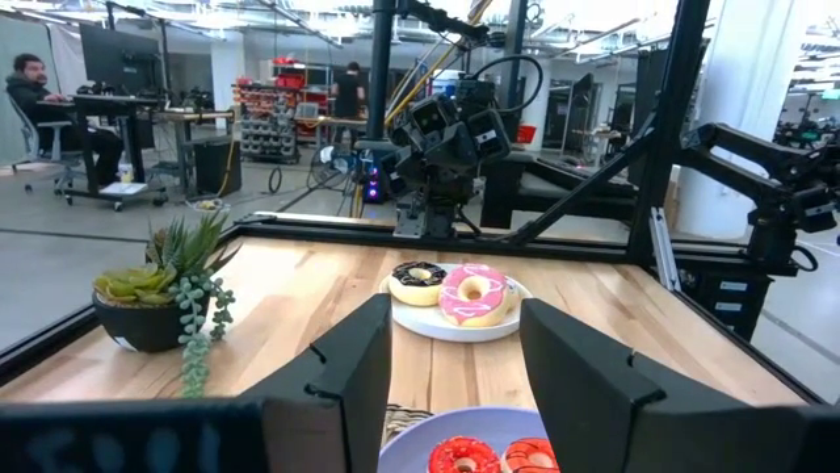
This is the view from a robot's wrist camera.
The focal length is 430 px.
Prompt: Which way and how far, on each of its three axes, should the hand travel to reach the white plate at [421, 319]?
Response: 1.4 cm left, 19.1 cm down, 32.7 cm forward

Prompt: camera to the pink-iced donut at [474, 301] distance pls
Response: 51.6 cm

Prompt: What's the lateral misalignment of the pink-iced donut at [474, 301] relative to the jaws?
Response: 4.9 cm right

